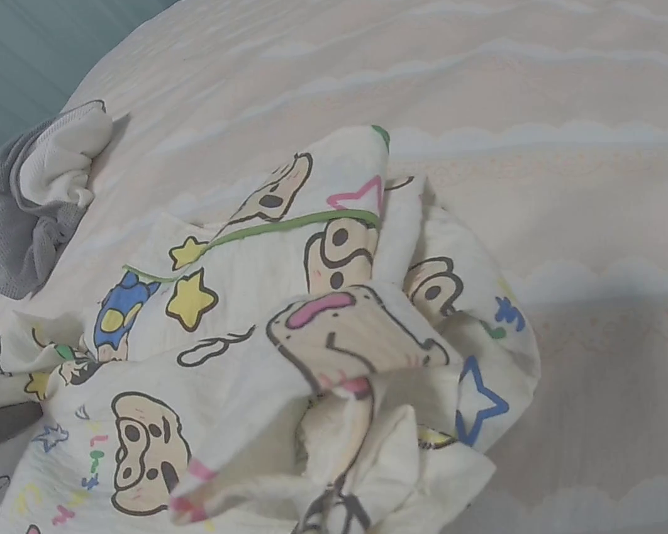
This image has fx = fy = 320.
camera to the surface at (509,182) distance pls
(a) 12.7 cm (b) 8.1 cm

(a)

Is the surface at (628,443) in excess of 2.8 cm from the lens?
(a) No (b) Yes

(b)

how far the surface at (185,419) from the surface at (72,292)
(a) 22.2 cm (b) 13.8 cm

(a)

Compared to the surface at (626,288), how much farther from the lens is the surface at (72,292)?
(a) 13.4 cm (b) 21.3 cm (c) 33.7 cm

(a)

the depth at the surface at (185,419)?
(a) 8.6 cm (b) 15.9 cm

(a)

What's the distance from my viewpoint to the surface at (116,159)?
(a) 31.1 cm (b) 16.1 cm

(a)

